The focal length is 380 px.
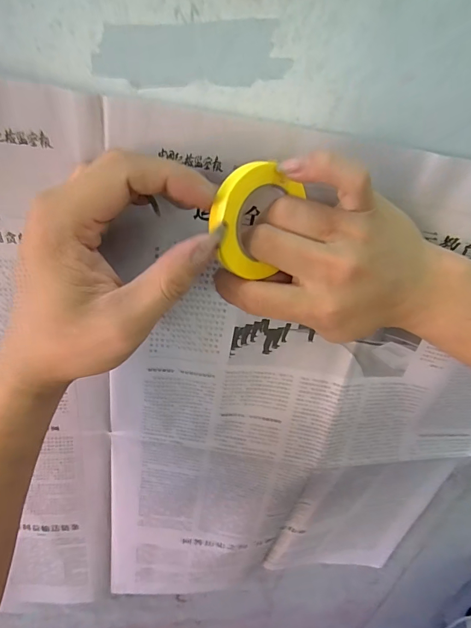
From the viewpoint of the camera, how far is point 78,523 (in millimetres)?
389

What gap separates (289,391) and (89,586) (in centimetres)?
34.8

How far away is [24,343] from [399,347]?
0.27 metres

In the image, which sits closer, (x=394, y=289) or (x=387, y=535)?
(x=394, y=289)

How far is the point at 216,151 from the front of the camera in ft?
0.73

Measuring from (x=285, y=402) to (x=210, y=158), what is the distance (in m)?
0.21

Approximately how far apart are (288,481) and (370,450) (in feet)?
0.27

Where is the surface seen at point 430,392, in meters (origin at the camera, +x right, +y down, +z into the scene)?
(0.175, 0.071, 0.342)

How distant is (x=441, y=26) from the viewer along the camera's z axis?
0.20 meters

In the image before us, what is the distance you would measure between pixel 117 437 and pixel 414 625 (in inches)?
29.55

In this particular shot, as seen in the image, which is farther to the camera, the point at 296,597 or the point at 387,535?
the point at 296,597

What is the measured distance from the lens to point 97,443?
0.35m

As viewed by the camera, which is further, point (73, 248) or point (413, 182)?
point (413, 182)

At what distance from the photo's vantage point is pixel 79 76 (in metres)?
0.20

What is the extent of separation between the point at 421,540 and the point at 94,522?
451 mm

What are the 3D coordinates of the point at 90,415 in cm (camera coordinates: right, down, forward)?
(-12.3, 8.6, 32.5)

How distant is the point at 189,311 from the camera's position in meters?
0.28

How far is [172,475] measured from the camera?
36.5cm

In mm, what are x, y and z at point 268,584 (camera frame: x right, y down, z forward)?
(48, 401, 565)

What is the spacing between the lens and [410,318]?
0.25 m

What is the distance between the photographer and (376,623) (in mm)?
705

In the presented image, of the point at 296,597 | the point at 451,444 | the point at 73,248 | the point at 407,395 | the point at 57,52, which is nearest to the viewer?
the point at 73,248

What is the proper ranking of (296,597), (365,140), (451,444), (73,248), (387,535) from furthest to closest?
1. (296,597)
2. (387,535)
3. (451,444)
4. (365,140)
5. (73,248)
